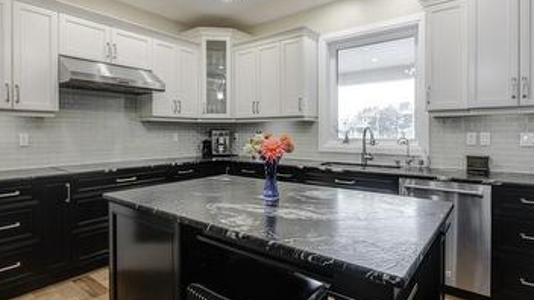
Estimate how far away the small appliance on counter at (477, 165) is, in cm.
285.2
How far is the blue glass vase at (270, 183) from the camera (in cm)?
177.3
